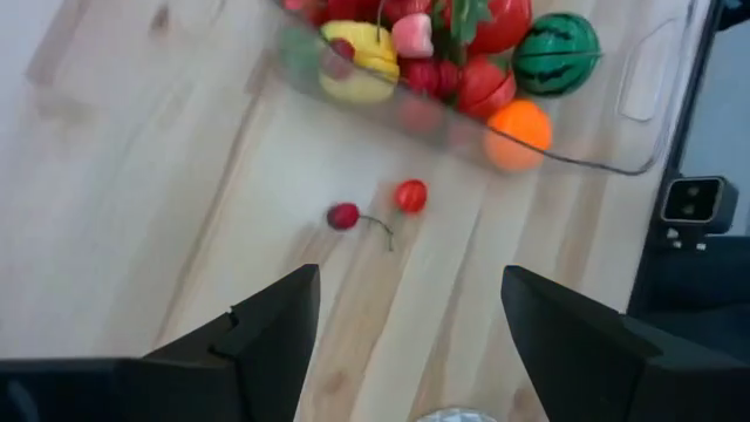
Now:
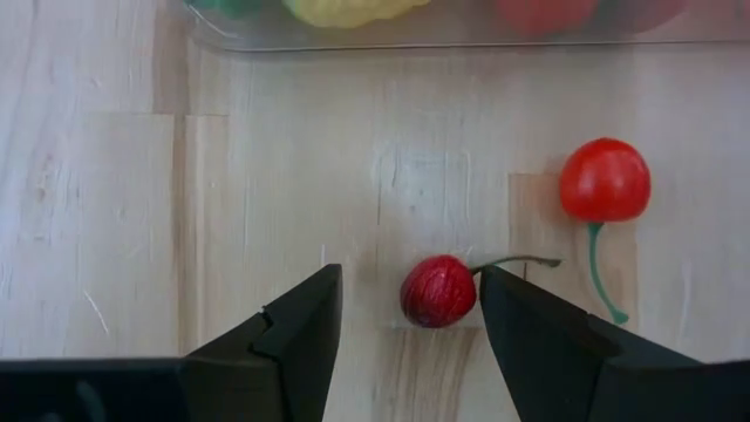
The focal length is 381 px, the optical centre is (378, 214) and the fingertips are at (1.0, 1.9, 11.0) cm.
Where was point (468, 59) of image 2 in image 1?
[382, 130]
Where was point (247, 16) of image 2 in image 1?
[301, 75]
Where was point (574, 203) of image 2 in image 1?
[397, 201]
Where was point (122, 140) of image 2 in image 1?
[225, 98]
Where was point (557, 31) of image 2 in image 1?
[417, 134]
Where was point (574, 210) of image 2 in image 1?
[396, 204]
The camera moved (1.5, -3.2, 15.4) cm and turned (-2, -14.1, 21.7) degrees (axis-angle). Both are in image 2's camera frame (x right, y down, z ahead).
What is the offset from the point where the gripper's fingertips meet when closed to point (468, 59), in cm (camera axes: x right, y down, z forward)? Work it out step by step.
Match in image 1: (382, 130)
Lens distortion: too large to triangulate
Depth by eye ≈ 12.1 cm
Right of the camera = (x - centre x) · depth / focal length = (468 - 378) · 12.1 / 381 = 2.9 cm
Down from the camera = (y - centre y) · depth / focal length = (59 - 214) · 12.1 / 381 = -4.9 cm
From the fingertips = (right, down, depth) - fingertips = (2.9, -4.9, 12.1) - (1.0, 1.9, 11.0) = (1.9, -6.8, 1.1) cm
Would closing now pinch that exact spot? no
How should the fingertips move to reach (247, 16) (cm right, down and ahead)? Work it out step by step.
Match in image 1: (301, 75)
Lens distortion: small
With the camera's turn undone = (301, 75) rotated by (2, 14.1, -21.7) degrees = (346, 85)
Disparity in x = 346 - 247 = 99 px
Pixels from centre = 346 - 378 = -32 px
Depth = (focal length · move right - pixels from centre · move ahead) / disparity = (381 · 1.5 - (-32) · 15.4) / 99 = (571.5 - (-492.8)) / 99 = 1064.3 / 99 = 10.8 cm
Right of the camera = (x - centre x) · depth / focal length = (247 - 378) · 10.8 / 381 = -3.7 cm
Down from the camera = (y - centre y) · depth / focal length = (16 - 214) · 10.8 / 381 = -5.6 cm
From the fingertips = (right, down, depth) - fingertips = (-3.7, -5.6, 10.8) - (1.0, 1.9, 11.0) = (-4.7, -7.5, -0.2) cm
Would closing now pinch that exact spot? no
